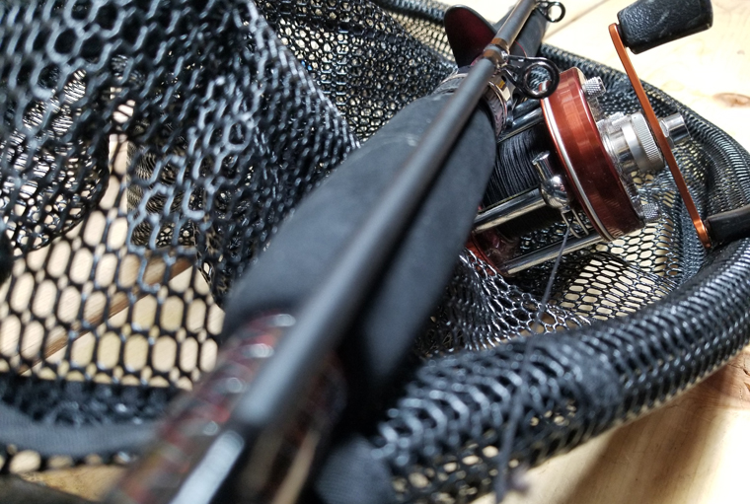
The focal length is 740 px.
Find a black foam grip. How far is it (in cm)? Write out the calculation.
Pixel: (408, 263)
Edges: (233, 331), (485, 112)
Span in pixels = sqrt((485 - 233)**2 + (331 - 112)**2) = 334 px
True span ~ 8.0 cm
Distance = focal length * true span / span in pixels = 740 * 8.0 / 334 = 17.7 cm
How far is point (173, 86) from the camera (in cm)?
20.1
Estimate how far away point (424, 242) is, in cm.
18.3
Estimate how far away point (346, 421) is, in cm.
17.1
